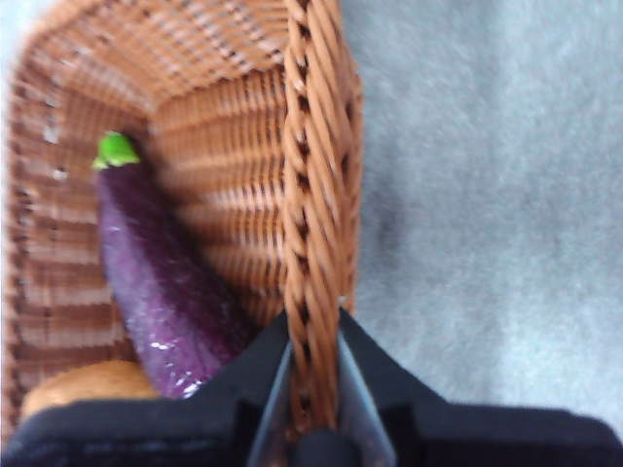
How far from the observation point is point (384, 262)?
18.9cm

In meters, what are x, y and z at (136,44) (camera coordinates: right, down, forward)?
(-0.081, -0.084, 0.197)

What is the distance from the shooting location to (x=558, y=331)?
0.16 metres

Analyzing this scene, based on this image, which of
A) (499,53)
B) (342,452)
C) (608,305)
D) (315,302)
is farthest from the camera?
(499,53)

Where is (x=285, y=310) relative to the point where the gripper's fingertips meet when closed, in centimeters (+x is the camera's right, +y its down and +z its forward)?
(-0.9, -0.4, -1.3)

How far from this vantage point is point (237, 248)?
0.20 m

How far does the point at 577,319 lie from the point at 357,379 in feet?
0.34

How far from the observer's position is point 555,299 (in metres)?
0.16

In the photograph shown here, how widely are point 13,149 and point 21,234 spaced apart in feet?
0.13

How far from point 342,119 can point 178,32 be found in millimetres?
109

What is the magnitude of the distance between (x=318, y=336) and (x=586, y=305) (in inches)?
4.08

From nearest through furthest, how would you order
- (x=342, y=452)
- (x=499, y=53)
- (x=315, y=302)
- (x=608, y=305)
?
(x=342, y=452), (x=315, y=302), (x=608, y=305), (x=499, y=53)

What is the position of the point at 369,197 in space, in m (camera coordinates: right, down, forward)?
(0.022, -0.015, 0.193)

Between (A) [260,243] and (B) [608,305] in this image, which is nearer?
(B) [608,305]

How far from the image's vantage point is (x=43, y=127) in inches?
8.50

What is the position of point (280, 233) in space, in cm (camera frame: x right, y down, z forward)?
(-1.7, 0.0, 18.8)

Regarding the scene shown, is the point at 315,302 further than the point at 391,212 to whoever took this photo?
No

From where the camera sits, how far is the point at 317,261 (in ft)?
0.35

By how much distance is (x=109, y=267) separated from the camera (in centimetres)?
18.6

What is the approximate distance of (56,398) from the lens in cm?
19.6

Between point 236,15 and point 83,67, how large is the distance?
0.09 meters

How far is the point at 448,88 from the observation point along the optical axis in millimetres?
179

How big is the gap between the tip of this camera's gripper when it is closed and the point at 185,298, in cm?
6.5

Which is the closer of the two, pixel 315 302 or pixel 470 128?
pixel 315 302

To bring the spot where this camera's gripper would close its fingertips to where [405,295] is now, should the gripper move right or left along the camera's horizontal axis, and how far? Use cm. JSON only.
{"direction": "right", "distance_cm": 3.6}

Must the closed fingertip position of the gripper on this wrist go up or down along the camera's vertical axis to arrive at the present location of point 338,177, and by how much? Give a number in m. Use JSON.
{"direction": "up", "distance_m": 0.040}
